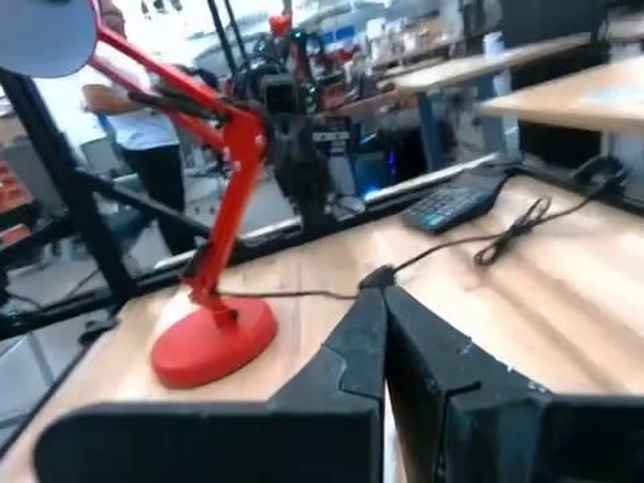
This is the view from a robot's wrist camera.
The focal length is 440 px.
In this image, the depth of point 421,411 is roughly 0.077 meters.
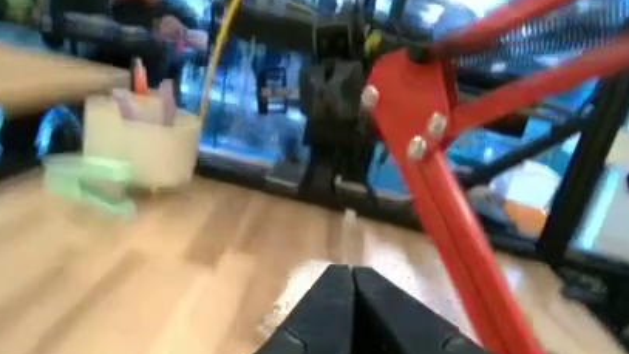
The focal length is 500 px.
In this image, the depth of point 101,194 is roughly 0.627 meters.
